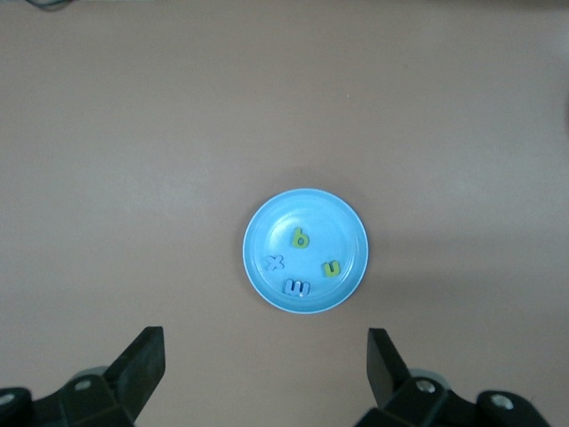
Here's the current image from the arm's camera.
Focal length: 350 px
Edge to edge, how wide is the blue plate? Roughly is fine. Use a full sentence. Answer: Side to side, the width of the blue plate is about 20 centimeters.
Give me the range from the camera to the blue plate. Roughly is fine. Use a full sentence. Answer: Relative to the camera, the blue plate sits at a depth of 56 centimeters.
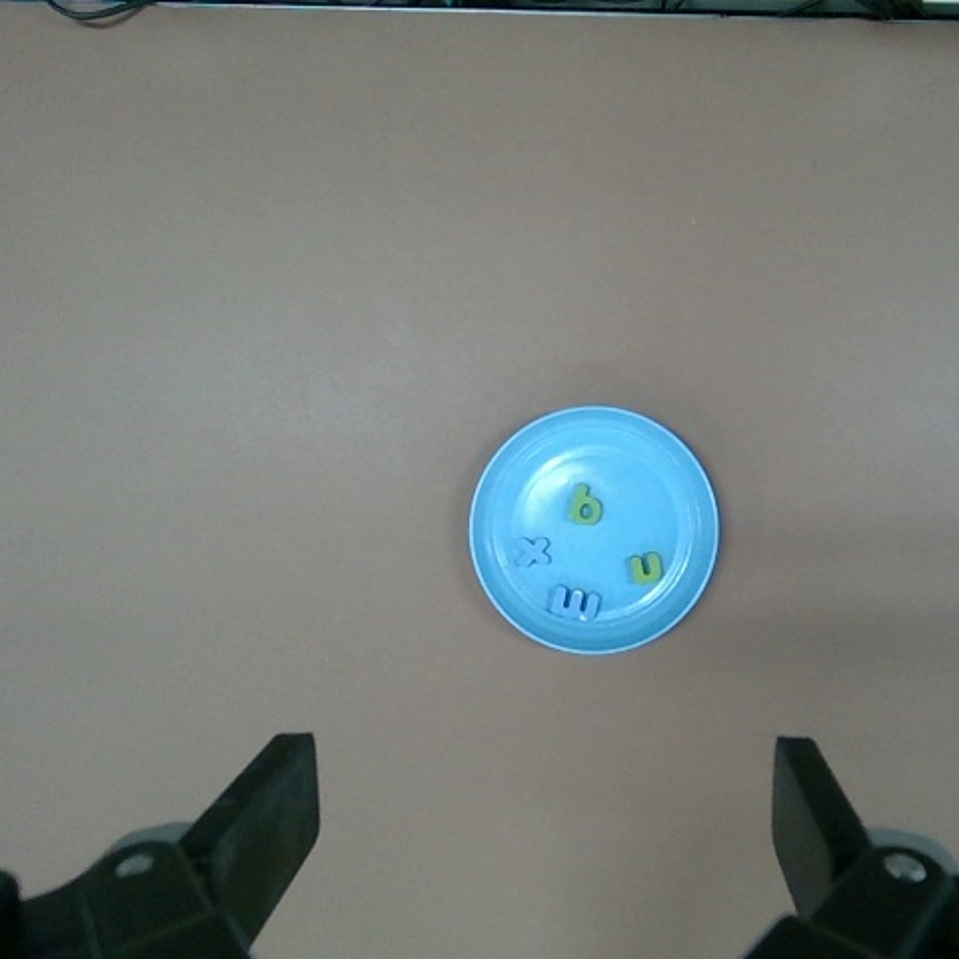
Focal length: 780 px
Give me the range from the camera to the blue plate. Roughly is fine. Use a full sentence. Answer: Relative to the camera, the blue plate sits at a depth of 64 centimeters.
